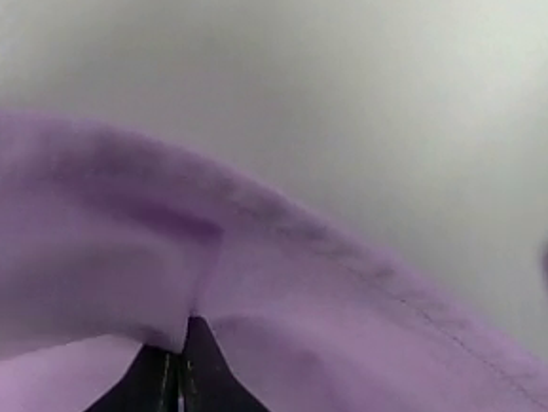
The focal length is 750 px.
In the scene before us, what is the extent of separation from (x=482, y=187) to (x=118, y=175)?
0.128 metres

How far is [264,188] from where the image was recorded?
0.230 meters

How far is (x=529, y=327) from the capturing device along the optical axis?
11.25 inches

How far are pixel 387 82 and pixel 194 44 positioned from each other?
0.066 meters

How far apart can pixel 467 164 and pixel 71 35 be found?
5.48 inches

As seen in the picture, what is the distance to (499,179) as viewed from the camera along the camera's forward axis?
10.64 inches

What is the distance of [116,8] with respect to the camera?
0.218m

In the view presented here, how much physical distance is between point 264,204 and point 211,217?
0.017 m

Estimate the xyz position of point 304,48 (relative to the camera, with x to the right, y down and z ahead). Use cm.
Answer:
(0.9, -4.9, 23.9)

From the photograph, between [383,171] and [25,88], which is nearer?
[25,88]

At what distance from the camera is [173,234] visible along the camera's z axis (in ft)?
0.710

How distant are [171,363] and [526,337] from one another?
0.204 metres

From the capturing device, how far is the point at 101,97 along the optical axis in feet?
0.723

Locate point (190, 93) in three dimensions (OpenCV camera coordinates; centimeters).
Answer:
(-2.6, -3.4, 22.9)

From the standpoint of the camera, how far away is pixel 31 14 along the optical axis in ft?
0.688

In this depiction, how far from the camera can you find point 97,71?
219 millimetres

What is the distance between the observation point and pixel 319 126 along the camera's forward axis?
0.245 meters

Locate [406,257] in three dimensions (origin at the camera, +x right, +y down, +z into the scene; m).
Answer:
(0.045, 0.018, 0.264)

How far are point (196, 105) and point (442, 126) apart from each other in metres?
0.085
